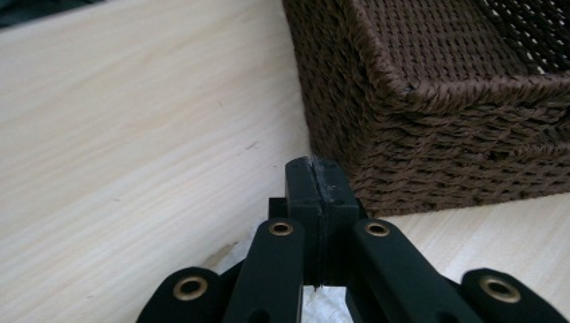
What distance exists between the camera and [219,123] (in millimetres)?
245

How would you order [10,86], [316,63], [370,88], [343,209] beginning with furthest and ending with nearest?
[10,86]
[316,63]
[370,88]
[343,209]

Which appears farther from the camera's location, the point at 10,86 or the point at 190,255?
the point at 10,86

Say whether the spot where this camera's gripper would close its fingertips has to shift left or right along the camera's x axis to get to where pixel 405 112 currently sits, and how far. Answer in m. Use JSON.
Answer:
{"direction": "right", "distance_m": 0.041}

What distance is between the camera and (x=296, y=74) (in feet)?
0.927

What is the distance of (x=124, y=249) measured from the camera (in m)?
0.185

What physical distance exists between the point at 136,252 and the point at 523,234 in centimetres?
26.8

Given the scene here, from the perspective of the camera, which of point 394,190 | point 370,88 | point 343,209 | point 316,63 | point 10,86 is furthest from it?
point 10,86

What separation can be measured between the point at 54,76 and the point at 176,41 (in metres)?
0.114

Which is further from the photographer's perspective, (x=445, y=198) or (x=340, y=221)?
(x=445, y=198)

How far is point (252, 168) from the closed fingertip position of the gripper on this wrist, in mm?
115

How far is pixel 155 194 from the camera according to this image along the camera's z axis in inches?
8.13

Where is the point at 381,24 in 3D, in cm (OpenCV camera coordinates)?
(11.1, -15.8, 33.5)

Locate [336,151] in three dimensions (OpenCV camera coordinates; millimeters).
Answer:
(32, -6, 180)

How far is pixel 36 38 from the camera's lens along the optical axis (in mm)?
286

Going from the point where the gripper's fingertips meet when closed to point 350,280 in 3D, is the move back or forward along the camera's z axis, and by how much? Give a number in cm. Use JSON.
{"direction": "back", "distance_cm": 3.7}

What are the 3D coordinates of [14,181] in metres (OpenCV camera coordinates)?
(-0.192, 0.014, 0.205)

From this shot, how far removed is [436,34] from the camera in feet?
1.094

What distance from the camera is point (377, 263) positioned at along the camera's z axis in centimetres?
6.0

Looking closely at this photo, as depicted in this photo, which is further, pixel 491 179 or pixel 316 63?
pixel 316 63

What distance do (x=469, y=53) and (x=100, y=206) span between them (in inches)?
15.03

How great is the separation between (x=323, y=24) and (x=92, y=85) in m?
0.209

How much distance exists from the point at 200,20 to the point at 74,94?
0.488 feet

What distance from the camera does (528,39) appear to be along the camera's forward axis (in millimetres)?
320

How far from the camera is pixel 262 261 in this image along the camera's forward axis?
0.199ft

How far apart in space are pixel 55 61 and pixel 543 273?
1.414 ft

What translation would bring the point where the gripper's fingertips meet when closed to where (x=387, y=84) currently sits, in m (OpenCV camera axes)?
(0.031, -0.038, 0.002)
